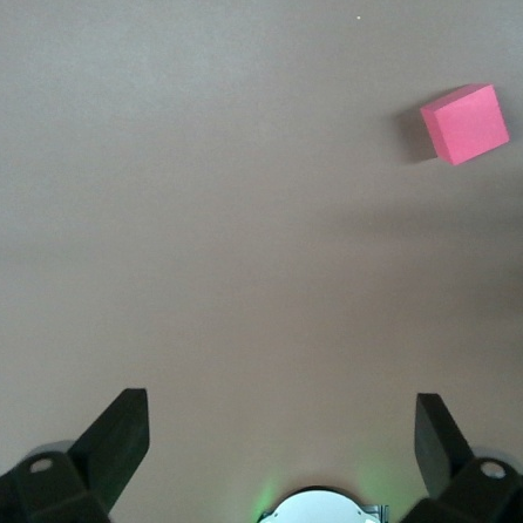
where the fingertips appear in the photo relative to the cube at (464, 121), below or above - Below
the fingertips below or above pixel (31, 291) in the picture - Below
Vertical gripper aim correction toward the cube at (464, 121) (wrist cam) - Up
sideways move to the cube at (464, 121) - Right by 16.0 cm
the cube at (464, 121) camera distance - 44.1 cm
